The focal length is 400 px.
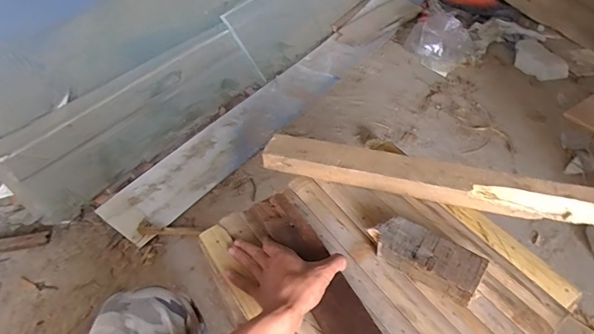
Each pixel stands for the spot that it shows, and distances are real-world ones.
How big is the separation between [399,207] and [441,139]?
79.1 cm

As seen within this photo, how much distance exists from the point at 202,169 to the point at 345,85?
644 mm

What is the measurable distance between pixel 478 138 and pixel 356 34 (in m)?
0.81

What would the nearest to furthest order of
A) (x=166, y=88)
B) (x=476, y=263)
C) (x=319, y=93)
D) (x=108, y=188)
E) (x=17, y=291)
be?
(x=476, y=263) → (x=17, y=291) → (x=108, y=188) → (x=166, y=88) → (x=319, y=93)

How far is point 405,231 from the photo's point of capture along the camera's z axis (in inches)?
21.58

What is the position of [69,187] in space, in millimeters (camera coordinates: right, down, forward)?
(-631, 57, 1146)

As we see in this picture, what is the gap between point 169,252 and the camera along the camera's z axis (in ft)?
3.47

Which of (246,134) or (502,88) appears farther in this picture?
(502,88)

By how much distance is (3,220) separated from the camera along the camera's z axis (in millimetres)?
1115

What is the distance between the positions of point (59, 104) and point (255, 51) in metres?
0.79

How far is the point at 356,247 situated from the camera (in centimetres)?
58.0

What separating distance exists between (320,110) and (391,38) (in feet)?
2.28

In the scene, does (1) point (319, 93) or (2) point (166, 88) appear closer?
(2) point (166, 88)

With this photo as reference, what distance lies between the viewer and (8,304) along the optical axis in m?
0.96

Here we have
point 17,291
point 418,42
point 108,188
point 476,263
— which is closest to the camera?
point 476,263

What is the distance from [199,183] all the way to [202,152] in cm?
12.8

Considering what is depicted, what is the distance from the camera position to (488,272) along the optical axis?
535 mm

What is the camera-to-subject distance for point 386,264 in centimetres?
56.1

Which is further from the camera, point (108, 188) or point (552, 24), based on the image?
point (552, 24)

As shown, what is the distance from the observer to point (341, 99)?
4.858 ft

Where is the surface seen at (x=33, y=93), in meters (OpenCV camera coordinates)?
(-0.698, -0.194, 1.094)

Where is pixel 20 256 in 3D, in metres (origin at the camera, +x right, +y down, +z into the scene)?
(-0.687, 0.222, 1.034)

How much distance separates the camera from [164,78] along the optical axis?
134.4 centimetres
